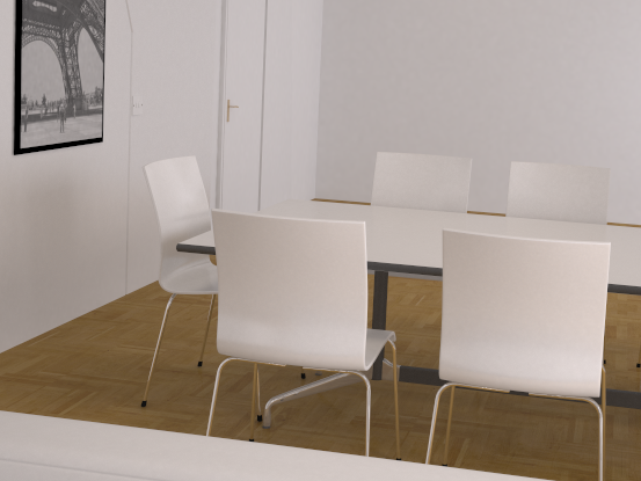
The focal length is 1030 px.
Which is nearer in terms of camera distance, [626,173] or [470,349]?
[470,349]

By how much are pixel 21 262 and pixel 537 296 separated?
277 centimetres

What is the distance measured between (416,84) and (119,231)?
170 inches

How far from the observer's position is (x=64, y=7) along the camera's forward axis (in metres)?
4.90

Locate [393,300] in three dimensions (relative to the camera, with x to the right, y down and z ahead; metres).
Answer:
(0.42, 0.34, 5.92)

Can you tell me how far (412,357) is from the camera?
485 cm

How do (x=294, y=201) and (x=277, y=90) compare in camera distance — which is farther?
(x=277, y=90)

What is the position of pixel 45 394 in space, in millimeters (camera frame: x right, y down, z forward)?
(-1077, 602, 4242)

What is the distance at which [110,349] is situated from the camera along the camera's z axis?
486 centimetres

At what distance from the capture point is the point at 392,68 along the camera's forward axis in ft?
30.7

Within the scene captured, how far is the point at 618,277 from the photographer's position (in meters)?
3.31

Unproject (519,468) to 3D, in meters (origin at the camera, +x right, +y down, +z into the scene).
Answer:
(0.70, 0.79, 3.60)

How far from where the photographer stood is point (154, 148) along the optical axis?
237 inches

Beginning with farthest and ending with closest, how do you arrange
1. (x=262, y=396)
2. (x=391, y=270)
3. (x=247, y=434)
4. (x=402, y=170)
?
1. (x=402, y=170)
2. (x=262, y=396)
3. (x=247, y=434)
4. (x=391, y=270)

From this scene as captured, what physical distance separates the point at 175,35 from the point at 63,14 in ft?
4.22

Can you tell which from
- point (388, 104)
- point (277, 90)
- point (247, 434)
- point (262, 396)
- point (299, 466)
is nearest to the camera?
point (299, 466)

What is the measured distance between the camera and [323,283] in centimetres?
309

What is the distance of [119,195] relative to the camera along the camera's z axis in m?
5.68

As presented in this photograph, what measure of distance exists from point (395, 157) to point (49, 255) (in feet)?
5.65

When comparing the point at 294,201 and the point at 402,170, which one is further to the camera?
the point at 402,170

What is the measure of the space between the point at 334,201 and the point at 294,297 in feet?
21.5

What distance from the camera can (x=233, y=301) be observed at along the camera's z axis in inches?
126

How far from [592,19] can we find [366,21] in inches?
81.0
